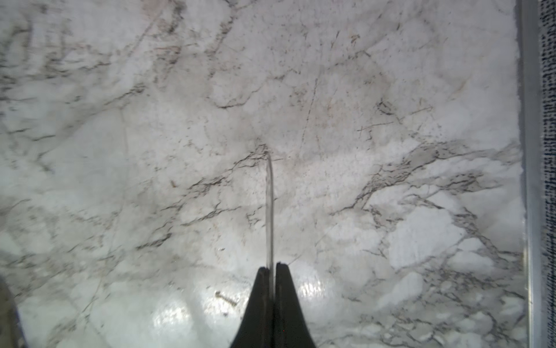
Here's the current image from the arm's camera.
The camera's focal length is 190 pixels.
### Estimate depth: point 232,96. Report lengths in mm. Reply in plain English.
The depth of point 232,96 is 135 mm.

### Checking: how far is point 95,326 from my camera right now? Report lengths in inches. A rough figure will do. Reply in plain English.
Point 95,326 is at a depth of 6 in.

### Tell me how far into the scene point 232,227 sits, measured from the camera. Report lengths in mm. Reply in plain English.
Point 232,227 sits 147 mm from the camera.

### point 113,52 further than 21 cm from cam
no

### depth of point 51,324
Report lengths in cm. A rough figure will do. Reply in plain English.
The camera sees point 51,324 at a depth of 16 cm.

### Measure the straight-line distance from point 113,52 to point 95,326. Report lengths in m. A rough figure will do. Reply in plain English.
distance from point 113,52 to point 95,326 is roughly 0.20 m

